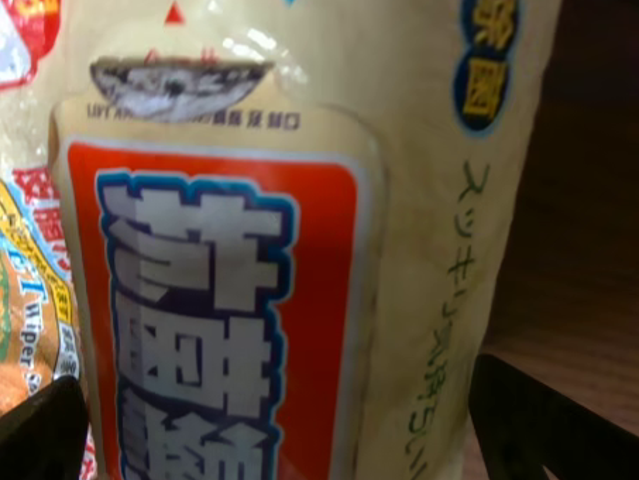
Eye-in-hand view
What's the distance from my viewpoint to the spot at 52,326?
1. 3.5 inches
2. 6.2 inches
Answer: 1
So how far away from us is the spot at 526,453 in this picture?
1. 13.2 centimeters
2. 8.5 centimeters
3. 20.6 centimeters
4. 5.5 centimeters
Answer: 2
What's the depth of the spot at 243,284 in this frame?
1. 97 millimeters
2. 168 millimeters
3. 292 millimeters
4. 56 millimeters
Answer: 4
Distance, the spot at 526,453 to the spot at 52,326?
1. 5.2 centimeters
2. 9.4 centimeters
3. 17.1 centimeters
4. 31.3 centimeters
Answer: 2
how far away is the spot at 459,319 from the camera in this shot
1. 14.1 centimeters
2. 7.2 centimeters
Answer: 2
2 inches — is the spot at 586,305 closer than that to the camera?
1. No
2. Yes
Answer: 1
